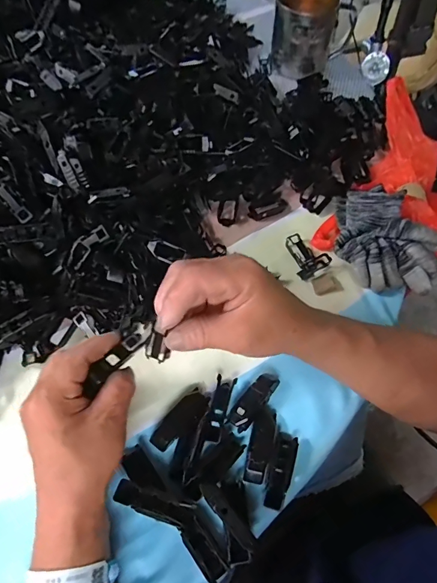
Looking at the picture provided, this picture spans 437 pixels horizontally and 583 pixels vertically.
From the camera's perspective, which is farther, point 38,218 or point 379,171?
point 379,171

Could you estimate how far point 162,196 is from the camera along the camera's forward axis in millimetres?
476

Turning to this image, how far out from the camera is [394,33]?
1.113m

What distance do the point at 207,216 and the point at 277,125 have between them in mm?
171

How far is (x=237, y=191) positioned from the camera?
504 millimetres

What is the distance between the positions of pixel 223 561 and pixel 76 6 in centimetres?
76.7

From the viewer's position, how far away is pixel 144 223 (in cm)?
45.2

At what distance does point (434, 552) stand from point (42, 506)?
31.6cm

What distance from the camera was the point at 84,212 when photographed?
0.444m

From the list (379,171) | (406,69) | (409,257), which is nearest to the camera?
(409,257)

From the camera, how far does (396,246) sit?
1.403 feet

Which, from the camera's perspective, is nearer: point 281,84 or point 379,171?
point 379,171

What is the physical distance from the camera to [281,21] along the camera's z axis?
0.617m

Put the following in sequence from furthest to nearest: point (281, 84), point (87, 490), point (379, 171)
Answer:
point (281, 84)
point (379, 171)
point (87, 490)

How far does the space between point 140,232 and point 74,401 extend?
0.215m

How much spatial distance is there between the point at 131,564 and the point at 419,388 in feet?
0.965

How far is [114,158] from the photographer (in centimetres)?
48.2

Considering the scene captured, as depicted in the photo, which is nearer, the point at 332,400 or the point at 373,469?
the point at 332,400

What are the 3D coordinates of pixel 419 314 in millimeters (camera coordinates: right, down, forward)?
(700, 84, 1281)

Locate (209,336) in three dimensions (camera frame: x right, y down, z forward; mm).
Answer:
(-6, 35, 287)

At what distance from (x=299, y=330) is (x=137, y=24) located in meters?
0.589

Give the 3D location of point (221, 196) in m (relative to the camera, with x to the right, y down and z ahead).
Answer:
(0.006, -0.114, 0.502)

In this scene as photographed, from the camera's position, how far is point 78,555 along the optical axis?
0.835 ft
